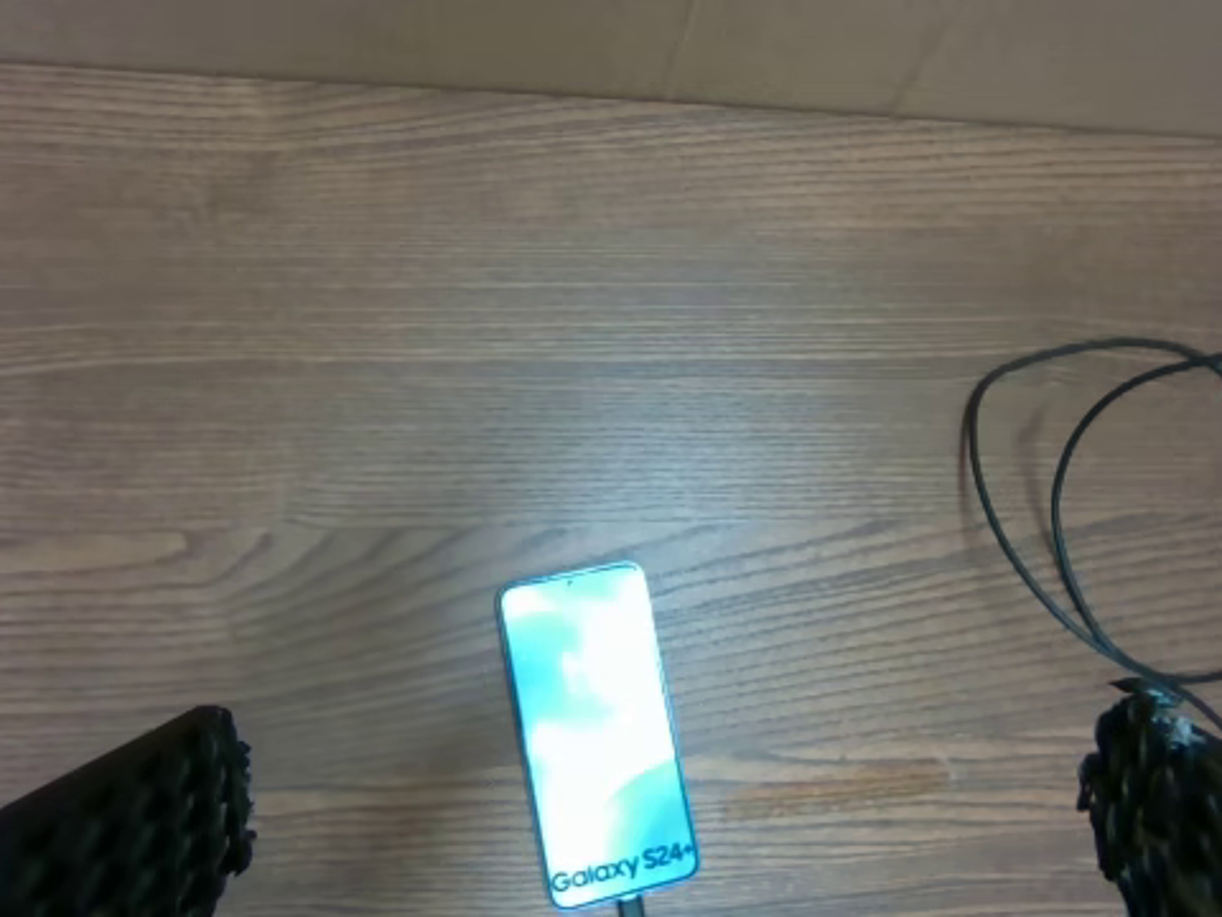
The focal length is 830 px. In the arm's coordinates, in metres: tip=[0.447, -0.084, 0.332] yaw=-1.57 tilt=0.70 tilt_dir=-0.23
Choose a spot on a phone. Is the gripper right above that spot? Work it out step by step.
Phone: at (579, 620)
Spot straight below the gripper: (518, 670)
Offset right in the picture ~ 0.030 m
Offset up in the picture ~ 0.025 m
Picture right, in the arm's axes = (cos(yaw), sin(yaw)) = (cos(-1.57), sin(-1.57)) = (0.001, -1.000)
Picture up, in the arm's axes = (-sin(yaw), cos(yaw)) = (1.000, 0.001)
Move = offset right * picture right + offset up * picture up = 0.030 * (0.001, -1.000) + 0.025 * (1.000, 0.001) = (0.025, -0.030) m
Target = tip + move = (0.447, -0.084) + (0.025, -0.030) = (0.472, -0.114) m
Length of the move = sqrt(0.025**2 + (-0.030)**2) = 0.039 m
Lined up (within 0.02 m)? 0.039 >= 0.02, so no
